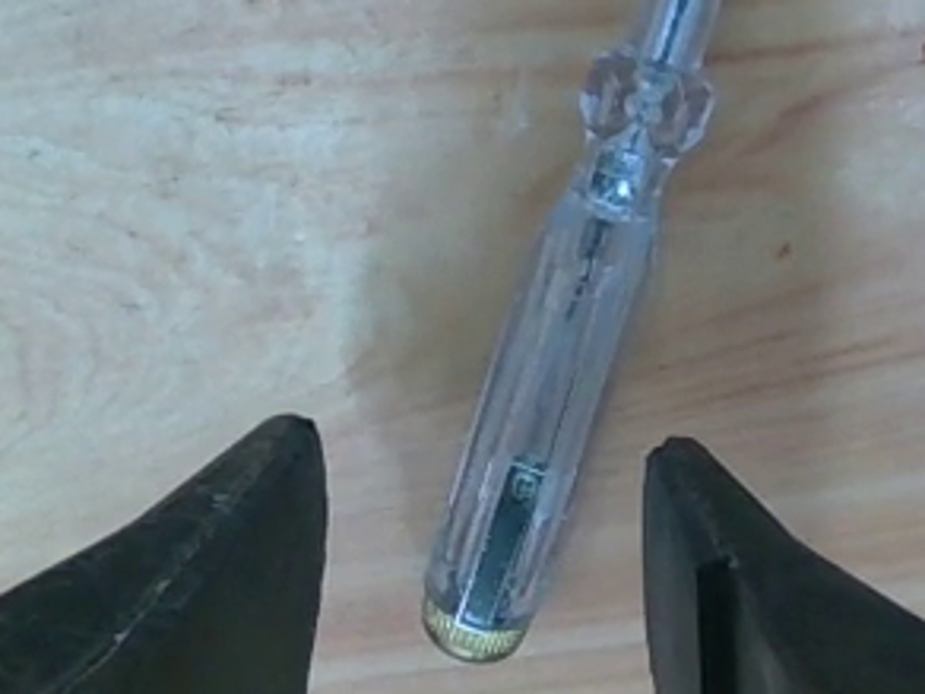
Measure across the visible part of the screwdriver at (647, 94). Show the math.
Physical span ≈ 1.3 cm
Edges: (591, 74), (707, 115)
Span in pixels = √((707 − 591)² + (115 − 74)²) = 123 px
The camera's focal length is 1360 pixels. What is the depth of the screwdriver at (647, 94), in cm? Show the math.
Depth = focal length × physical span / span in pixels = 1360 × 1.3 / 123 = 14.4 cm
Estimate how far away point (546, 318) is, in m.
0.15
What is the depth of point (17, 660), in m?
0.08
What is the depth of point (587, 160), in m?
0.14
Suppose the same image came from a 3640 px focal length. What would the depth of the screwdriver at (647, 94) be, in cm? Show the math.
Depth = focal length × physical span / span in pixels = 3640 × 1.3 / 123 = 38.5 cm
